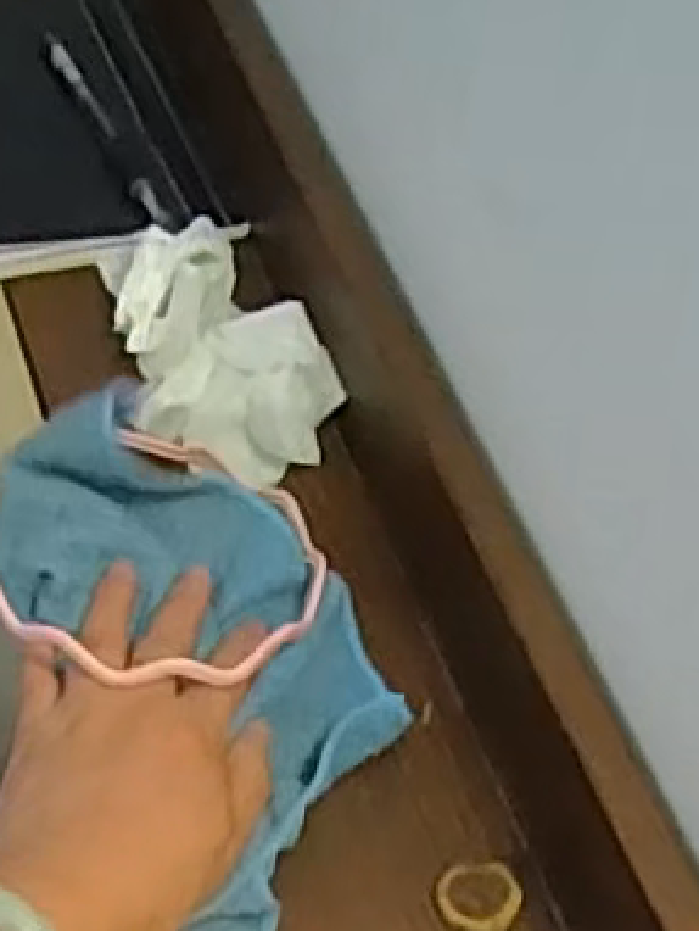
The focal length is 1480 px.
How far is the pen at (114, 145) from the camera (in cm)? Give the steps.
Opposite edges: (53, 37), (174, 230)
Real size across the view ~ 10.5 cm
Size in pixels = sqrt((174 - 53)**2 + (230 - 37)**2) = 228 px
Depth = focal length * real size / size in pixels = 1480 * 10.5 / 228 = 68.2 cm
